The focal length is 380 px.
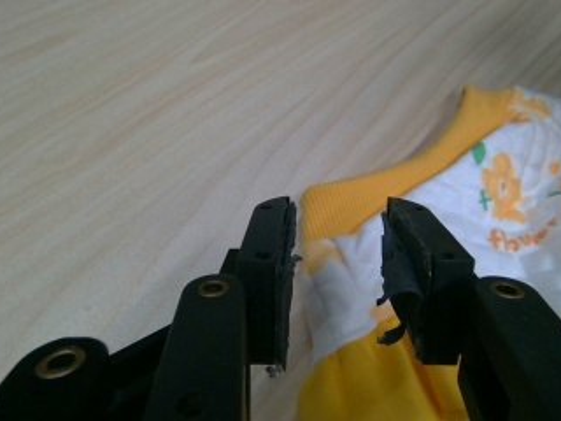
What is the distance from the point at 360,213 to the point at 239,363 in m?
0.10

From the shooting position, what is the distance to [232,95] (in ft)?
0.61

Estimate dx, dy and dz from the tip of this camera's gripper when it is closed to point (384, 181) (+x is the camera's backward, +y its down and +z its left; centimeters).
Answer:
(-3.4, -1.3, -2.3)

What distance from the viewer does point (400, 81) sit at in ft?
0.64

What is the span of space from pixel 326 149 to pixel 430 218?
91 mm

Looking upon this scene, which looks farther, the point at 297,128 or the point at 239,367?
the point at 297,128

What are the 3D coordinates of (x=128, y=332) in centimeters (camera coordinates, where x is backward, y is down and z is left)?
(-13.7, 4.3, 5.3)

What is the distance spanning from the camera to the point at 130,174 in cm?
16.5

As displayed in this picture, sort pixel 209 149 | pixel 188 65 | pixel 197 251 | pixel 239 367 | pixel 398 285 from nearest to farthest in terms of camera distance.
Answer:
pixel 239 367
pixel 398 285
pixel 197 251
pixel 209 149
pixel 188 65

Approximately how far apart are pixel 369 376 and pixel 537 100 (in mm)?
148

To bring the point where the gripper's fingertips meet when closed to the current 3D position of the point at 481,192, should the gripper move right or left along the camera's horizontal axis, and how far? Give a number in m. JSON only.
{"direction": "right", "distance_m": 0.060}

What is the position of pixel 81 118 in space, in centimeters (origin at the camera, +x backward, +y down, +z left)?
(-17.6, -4.1, 8.9)

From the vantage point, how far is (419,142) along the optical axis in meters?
0.18

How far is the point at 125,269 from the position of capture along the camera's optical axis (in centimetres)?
14.7

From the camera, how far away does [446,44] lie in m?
0.21

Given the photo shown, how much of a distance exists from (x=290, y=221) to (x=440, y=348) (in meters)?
0.05

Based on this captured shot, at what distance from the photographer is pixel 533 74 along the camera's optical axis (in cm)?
20.1

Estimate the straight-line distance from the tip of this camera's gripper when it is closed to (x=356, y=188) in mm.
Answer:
36

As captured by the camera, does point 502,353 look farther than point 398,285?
No

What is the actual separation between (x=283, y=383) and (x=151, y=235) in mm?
75

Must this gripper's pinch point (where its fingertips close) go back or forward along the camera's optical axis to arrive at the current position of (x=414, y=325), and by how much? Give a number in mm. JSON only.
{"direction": "back", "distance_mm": 32}

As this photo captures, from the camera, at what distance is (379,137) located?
17.8 centimetres

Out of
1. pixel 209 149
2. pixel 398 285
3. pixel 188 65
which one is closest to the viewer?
pixel 398 285

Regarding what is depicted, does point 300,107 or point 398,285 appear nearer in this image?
point 398,285

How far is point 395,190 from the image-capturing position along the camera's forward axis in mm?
143

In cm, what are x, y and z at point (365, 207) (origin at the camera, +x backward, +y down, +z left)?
(-14.0, -0.1, -3.2)

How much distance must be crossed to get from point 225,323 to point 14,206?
13.6cm
